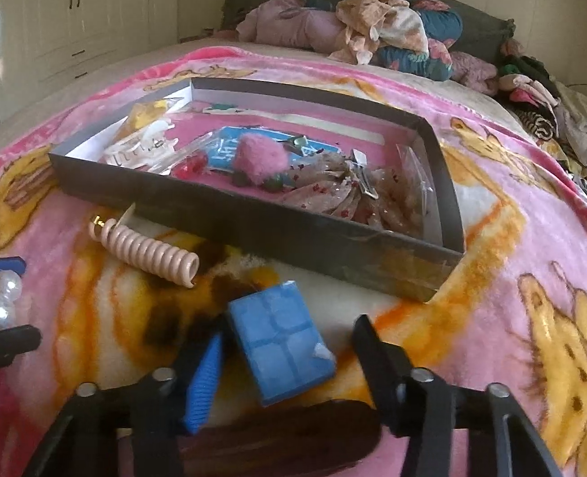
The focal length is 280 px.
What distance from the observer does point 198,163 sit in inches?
7.56

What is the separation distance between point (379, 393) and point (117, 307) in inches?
5.00

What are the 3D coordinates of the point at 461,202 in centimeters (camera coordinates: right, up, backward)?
(15.2, 3.5, -21.4)

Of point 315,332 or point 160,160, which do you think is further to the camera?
point 160,160

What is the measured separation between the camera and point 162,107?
0.201 meters

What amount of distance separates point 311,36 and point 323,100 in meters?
1.016

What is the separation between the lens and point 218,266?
0.461 ft

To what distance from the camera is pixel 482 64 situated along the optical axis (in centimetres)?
105.6

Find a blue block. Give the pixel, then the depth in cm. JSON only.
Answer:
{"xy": [281, 340], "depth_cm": 9.5}

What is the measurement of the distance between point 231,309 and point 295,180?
10.1 cm

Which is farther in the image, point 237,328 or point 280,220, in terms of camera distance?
point 280,220

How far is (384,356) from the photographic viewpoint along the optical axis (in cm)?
8.3

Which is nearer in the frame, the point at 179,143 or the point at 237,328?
the point at 237,328

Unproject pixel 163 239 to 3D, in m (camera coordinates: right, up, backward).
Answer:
(-0.076, 0.000, -0.150)

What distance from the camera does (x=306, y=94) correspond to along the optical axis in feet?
0.960

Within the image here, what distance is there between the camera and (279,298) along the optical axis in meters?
0.104

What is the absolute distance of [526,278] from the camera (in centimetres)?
14.9

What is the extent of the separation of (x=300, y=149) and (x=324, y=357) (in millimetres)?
138
